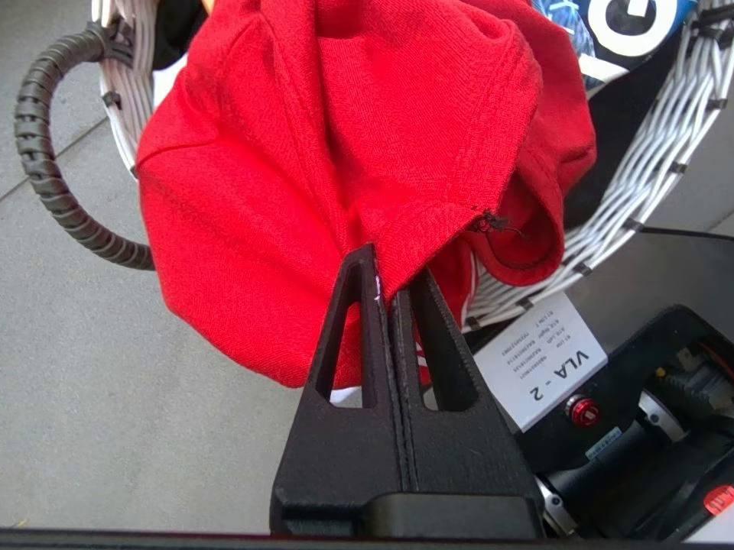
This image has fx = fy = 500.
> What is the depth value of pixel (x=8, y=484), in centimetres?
Looks like 60.6 centimetres.
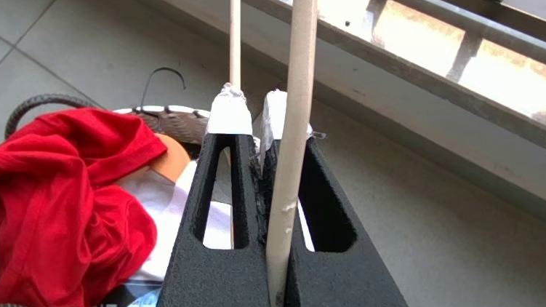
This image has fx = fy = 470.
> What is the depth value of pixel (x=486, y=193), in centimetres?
Looks like 81.0 centimetres.
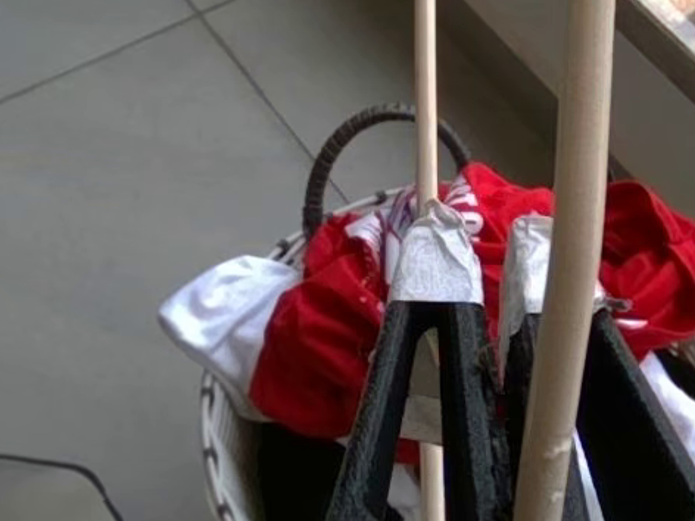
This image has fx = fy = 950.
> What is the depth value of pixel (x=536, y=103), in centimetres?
Looks like 109.8 centimetres.
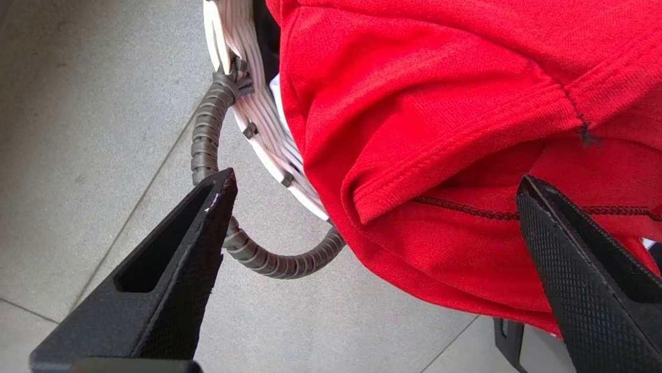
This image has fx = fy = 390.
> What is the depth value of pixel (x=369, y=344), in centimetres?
Looks like 72.2 centimetres.
